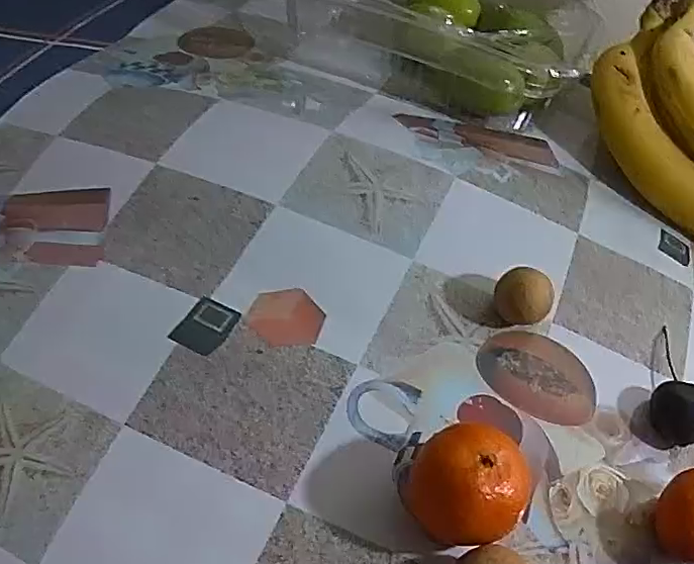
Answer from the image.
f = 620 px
camera depth of the point at column 252, row 206 - 286 millimeters
est. distance the point at column 471, row 399 to the point at column 547, row 160 - 177 millimeters
closer to camera (the point at column 547, row 160 vs the point at column 18, row 164) - the point at column 18, row 164
